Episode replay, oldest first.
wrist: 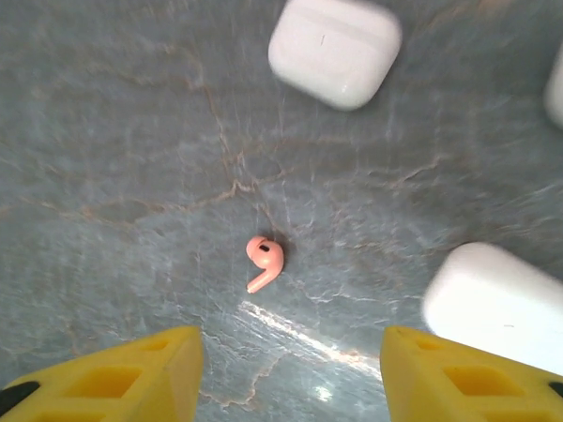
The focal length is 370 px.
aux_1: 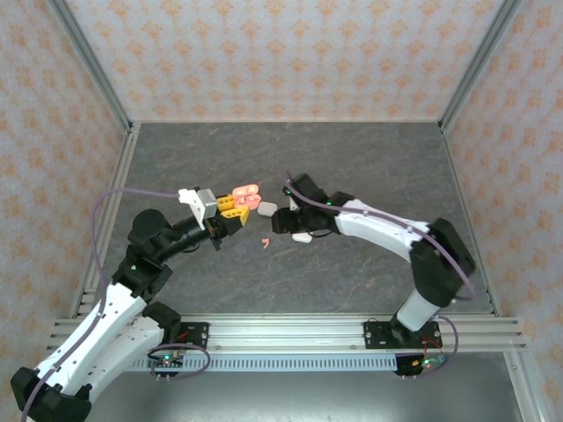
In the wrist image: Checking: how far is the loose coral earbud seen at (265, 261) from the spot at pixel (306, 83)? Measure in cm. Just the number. 9.0
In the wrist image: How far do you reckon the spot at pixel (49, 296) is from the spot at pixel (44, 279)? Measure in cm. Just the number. 1.3
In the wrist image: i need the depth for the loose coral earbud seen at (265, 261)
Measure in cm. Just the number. 18.9
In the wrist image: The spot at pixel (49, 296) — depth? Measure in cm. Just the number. 27.8
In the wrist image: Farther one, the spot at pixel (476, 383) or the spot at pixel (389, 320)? spot at pixel (389, 320)
